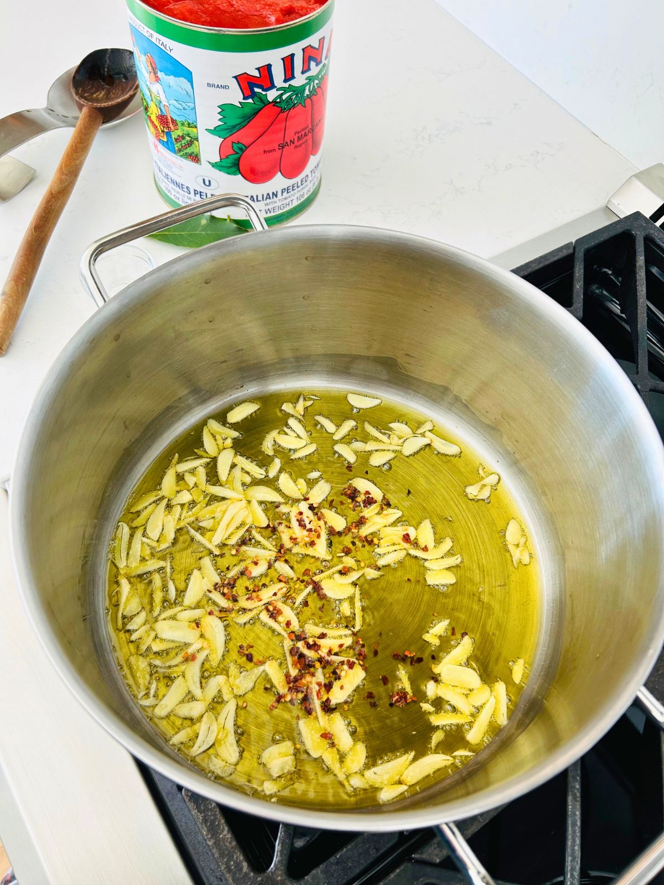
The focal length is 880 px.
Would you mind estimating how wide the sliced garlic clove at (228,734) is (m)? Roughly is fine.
0.01 m

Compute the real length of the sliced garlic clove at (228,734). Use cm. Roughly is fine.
3 cm

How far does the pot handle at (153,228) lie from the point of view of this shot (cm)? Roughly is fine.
51 cm

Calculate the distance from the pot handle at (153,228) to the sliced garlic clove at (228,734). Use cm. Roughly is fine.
29 cm

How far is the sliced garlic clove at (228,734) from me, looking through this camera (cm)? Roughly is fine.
49 cm

